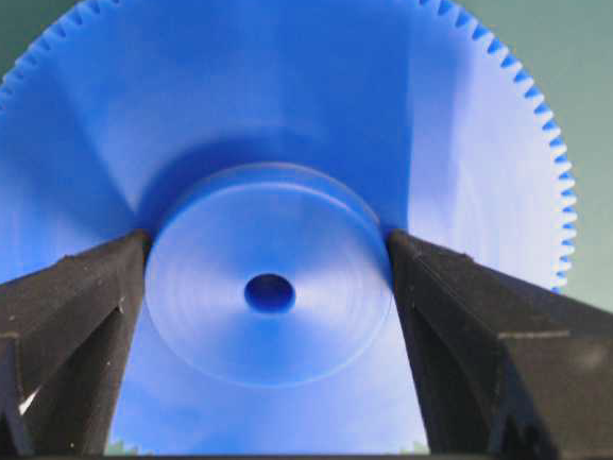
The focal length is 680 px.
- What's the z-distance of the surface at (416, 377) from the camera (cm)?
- 14.2 centimeters
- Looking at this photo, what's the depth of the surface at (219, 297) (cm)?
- 16.2 centimeters
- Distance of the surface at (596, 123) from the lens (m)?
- 0.205 meters
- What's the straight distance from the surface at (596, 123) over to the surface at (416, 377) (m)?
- 0.109 meters
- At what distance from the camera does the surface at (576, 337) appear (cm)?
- 9.6 centimeters
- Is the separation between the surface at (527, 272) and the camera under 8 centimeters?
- no
